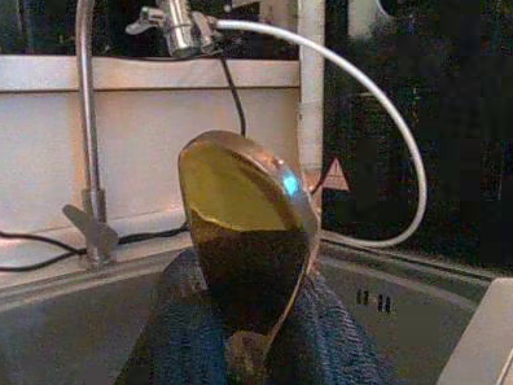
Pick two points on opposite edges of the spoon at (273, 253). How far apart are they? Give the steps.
Real size ≈ 1.8 cm
Opposite edges: (205, 273), (317, 241)
Size in the image = √((317 − 205)² + (273 − 241)²) = 116 px
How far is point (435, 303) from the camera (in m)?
0.53
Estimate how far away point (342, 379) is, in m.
0.06
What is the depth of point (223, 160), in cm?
7.3
